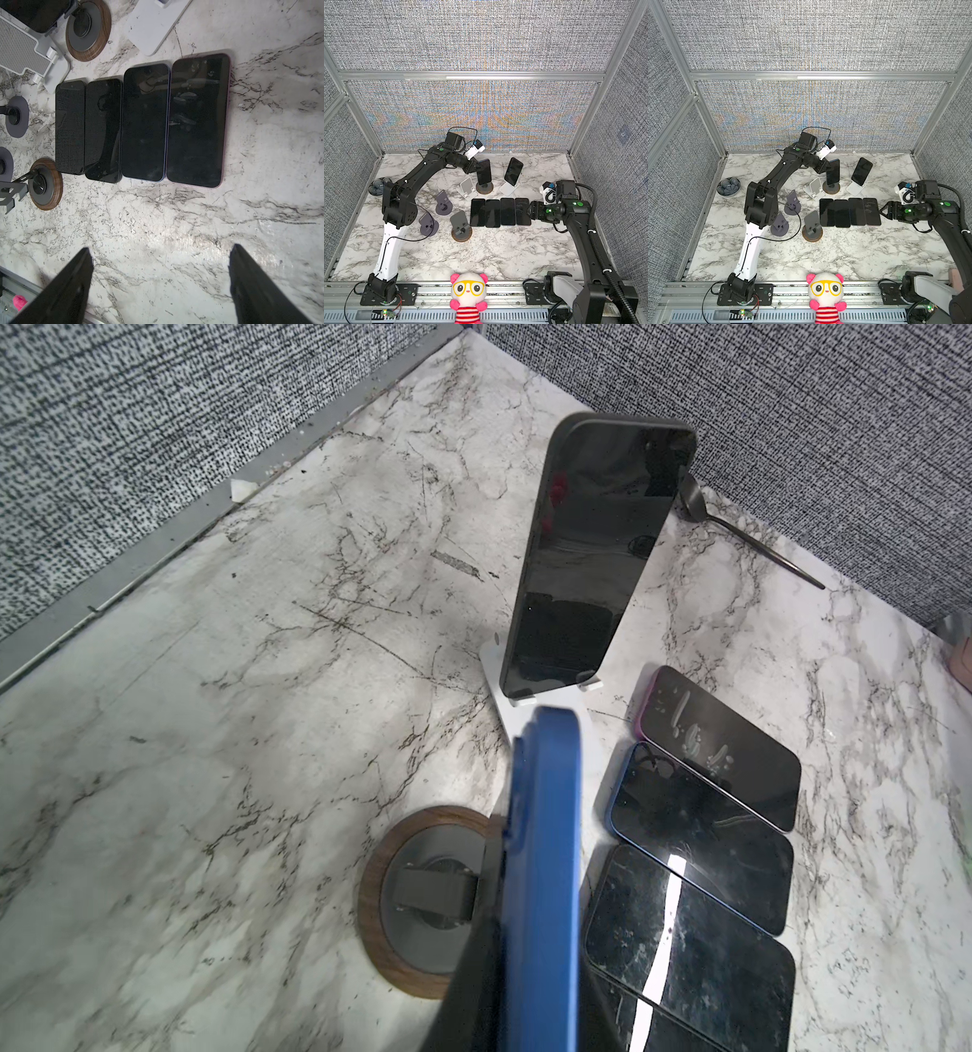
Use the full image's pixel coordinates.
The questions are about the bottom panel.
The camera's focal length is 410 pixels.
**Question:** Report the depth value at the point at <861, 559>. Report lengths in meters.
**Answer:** roughly 0.502 meters

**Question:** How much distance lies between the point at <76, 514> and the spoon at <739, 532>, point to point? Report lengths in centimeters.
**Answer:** roughly 55.6 centimeters

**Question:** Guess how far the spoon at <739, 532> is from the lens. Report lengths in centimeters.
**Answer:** roughly 43.3 centimeters

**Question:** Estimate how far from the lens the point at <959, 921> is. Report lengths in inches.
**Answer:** roughly 11.8 inches

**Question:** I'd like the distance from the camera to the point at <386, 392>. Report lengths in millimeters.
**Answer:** roughly 408 millimeters

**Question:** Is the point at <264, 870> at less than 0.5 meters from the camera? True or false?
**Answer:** true

